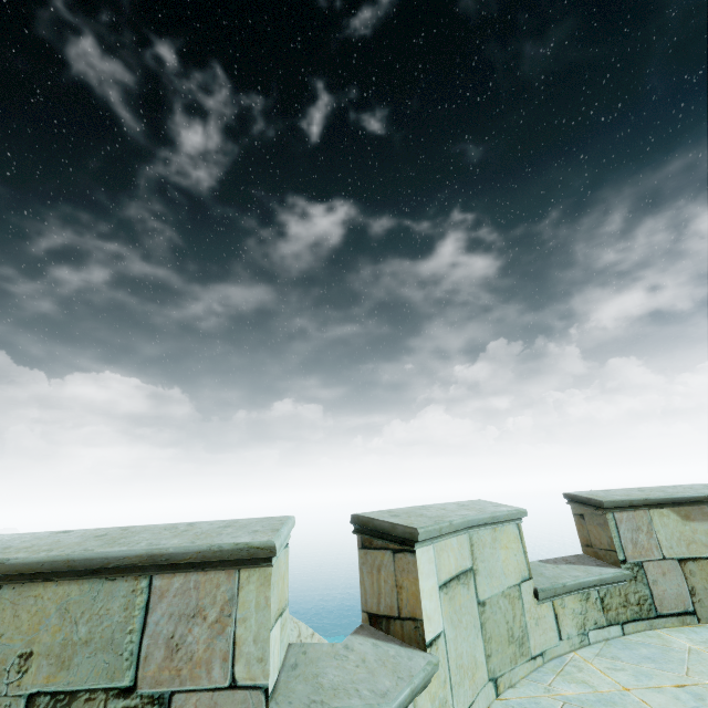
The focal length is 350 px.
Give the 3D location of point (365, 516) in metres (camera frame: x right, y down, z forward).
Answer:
(0.10, 1.39, 3.03)

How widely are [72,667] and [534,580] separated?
4.29m

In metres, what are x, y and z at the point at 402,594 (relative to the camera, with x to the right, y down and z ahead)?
(0.37, 1.83, 2.69)

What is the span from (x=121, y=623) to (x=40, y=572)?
612mm

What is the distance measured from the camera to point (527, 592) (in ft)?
12.4

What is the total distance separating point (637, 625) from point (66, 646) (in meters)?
5.66

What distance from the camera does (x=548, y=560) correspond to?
471cm

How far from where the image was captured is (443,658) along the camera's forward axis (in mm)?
2605

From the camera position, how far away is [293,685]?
2.11 metres

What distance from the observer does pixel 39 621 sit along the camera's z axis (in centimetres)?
212

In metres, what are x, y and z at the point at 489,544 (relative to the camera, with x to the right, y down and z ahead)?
(1.39, 1.96, 3.64)

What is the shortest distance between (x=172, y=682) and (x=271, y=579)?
0.72 metres

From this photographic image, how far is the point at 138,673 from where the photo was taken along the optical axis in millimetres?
2018

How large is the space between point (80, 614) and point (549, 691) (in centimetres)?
375

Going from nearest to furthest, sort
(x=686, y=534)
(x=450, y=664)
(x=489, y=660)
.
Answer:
(x=450, y=664) < (x=489, y=660) < (x=686, y=534)

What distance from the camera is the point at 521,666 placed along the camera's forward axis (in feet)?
11.1

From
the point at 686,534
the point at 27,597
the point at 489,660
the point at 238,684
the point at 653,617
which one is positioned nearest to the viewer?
the point at 238,684

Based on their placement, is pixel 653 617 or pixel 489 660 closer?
pixel 489 660

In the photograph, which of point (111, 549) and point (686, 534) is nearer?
point (111, 549)

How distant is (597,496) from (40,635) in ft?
19.5

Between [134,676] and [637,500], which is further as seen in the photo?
[637,500]

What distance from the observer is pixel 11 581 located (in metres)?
2.19

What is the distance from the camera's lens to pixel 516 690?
3143 millimetres
